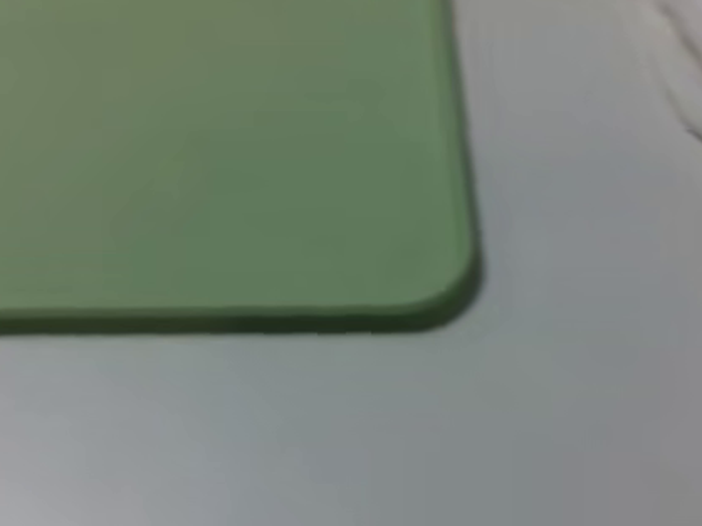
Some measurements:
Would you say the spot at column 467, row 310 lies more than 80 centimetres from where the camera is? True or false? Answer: False
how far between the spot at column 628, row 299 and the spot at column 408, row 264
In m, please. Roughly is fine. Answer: Roughly 0.09 metres
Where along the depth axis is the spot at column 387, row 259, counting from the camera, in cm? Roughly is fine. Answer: Roughly 41 centimetres
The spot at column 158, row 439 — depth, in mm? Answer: Roughly 366 millimetres
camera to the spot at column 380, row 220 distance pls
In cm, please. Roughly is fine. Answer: Roughly 42 centimetres
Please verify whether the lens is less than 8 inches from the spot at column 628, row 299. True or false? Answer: False
